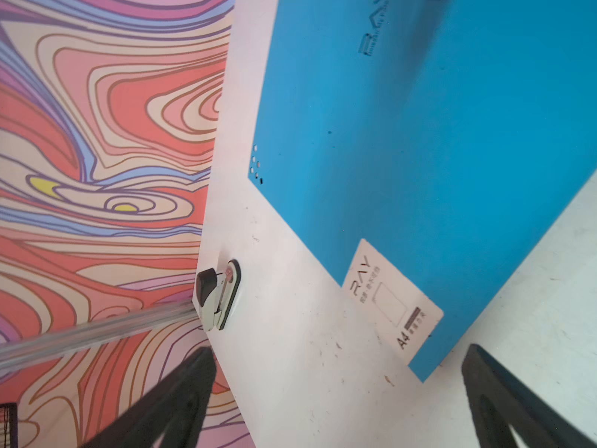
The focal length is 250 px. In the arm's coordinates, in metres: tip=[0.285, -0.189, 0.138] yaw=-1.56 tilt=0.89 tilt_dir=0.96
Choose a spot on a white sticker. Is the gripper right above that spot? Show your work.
White sticker: at (403, 313)
Where the gripper would land: (452, 294)
Error right in the picture: about -0.041 m
Error up in the picture: about -0.023 m
Picture right, in the arm's axes = (cos(yaw), sin(yaw)) = (cos(-1.56), sin(-1.56)) = (0.011, -1.000)
Picture up, in the arm's axes = (-sin(yaw), cos(yaw)) = (1.000, 0.011)
Move = error right * picture right + error up * picture up = -0.041 * (0.011, -1.000) + (-0.023) * (1.000, 0.011) = (-0.023, 0.041) m
Target = tip + move = (0.285, -0.189) + (-0.023, 0.041) = (0.262, -0.148) m
Length of the move = sqrt((-0.023)^2 + 0.041^2) = 0.047 m
Lined up (within 0.02 m)? 0.047 >= 0.02, so no
